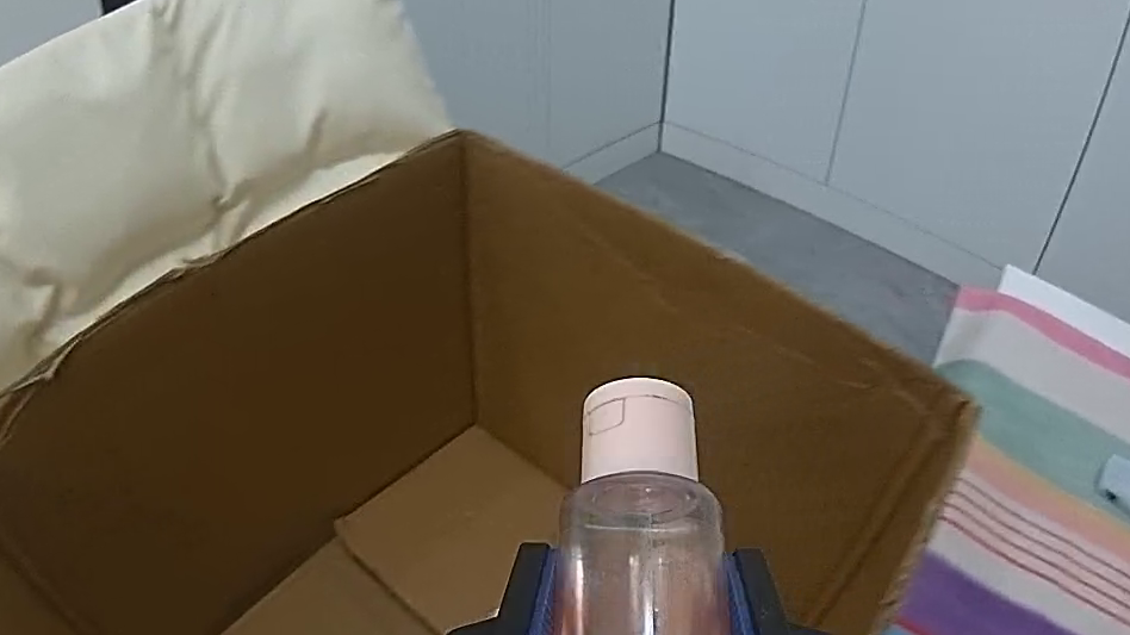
### From the camera's angle, does the pink cap located at [635, 425] head right if it's pushed at the cream padded jacket located at [185, 119]?
no

### If you listed the objects in the order a Hebrew reader scans a line, which comes first, the pink cap located at [635, 425] or the cream padded jacket located at [185, 119]?
the pink cap

### If the pink cap located at [635, 425] were perfectly sharp in this shot, would any blur on the cream padded jacket located at [185, 119] come from it being behind the focus or in front of the focus?
behind the focus

